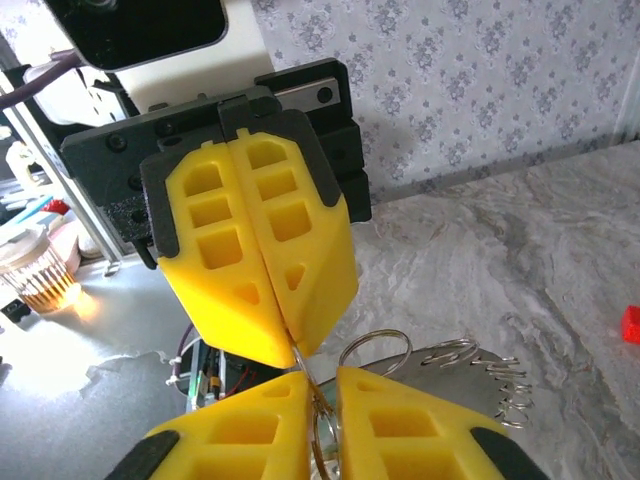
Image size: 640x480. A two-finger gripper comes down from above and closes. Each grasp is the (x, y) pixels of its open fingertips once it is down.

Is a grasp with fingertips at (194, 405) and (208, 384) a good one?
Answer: No

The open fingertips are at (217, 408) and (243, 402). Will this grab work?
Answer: No

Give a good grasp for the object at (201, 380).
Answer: [[191, 391], [214, 387]]

